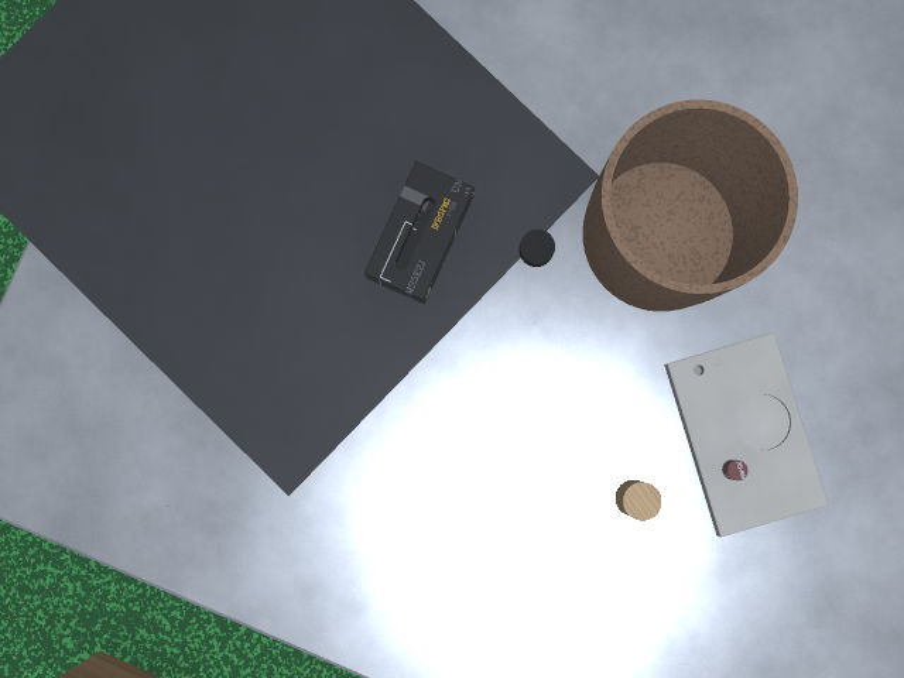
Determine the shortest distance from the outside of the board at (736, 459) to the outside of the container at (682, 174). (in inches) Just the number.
1
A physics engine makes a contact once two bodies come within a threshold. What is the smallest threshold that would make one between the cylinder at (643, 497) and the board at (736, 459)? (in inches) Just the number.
1
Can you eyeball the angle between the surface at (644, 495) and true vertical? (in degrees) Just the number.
90
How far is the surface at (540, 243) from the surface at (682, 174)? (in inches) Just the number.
4
